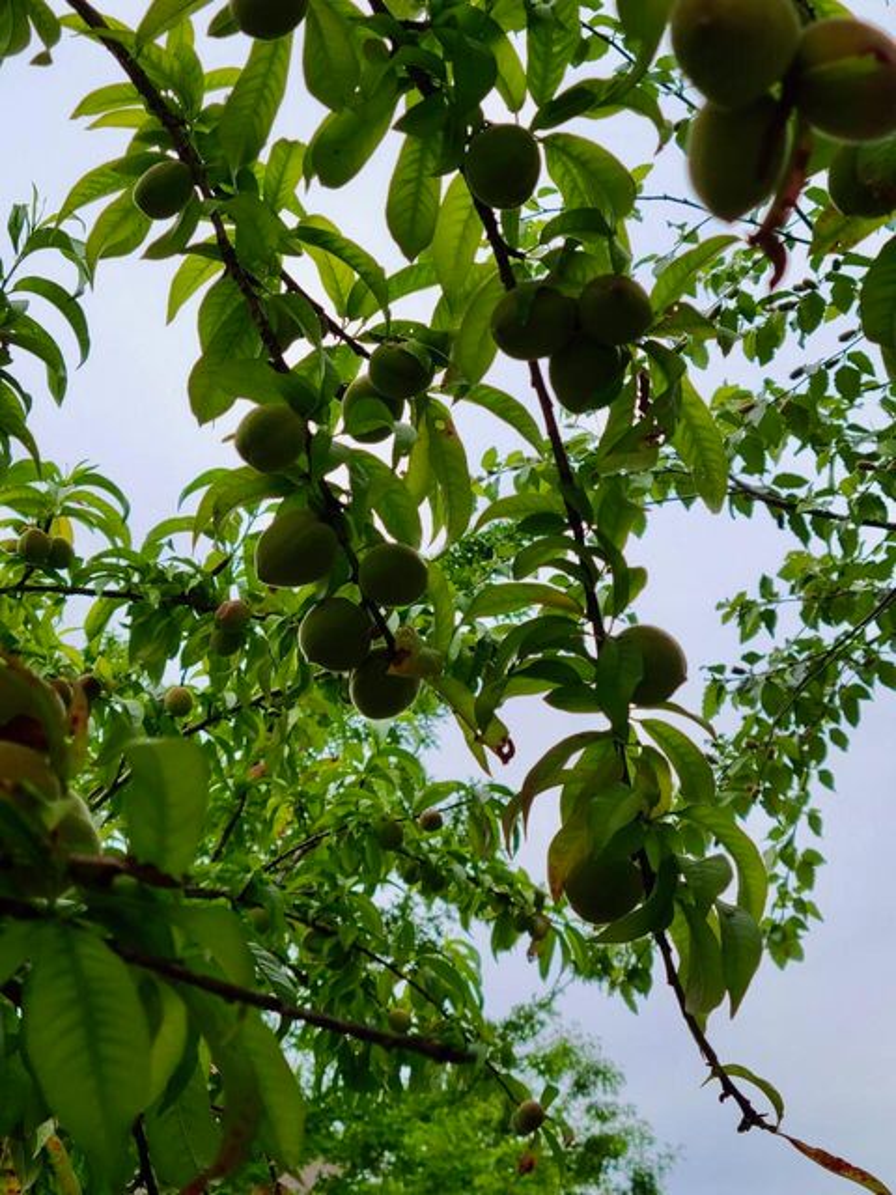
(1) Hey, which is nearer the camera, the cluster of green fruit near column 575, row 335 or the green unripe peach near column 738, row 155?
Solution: green unripe peach
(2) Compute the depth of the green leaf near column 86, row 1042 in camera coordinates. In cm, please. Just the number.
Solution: 63.3
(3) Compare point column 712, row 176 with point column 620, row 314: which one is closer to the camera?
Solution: point column 712, row 176
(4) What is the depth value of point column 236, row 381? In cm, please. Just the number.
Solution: 95.1
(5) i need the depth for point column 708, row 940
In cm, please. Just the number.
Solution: 93.0
